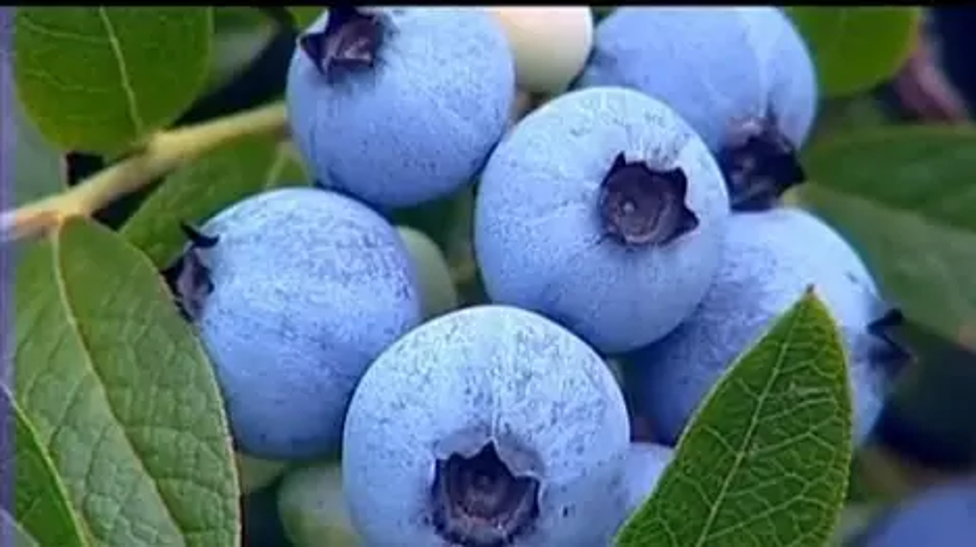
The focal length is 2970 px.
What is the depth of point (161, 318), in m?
0.168
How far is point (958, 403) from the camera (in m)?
0.217
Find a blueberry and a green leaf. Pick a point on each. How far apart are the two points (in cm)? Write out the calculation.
Blueberry: at (753, 310), depth ~ 17.0 cm
Green leaf: at (109, 72), depth ~ 18.2 cm
Offset across the image ~ 4.1 cm
Depth offset = 18.2 - 17.0 = 1.2 cm
Distance = sqrt(offset across the image**2 + depth offset**2) = sqrt(4.1**2 + 1.2**2) = 4.3 cm
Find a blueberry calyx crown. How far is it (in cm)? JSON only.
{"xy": [645, 203], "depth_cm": 16.1}
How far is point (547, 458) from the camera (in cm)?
15.3
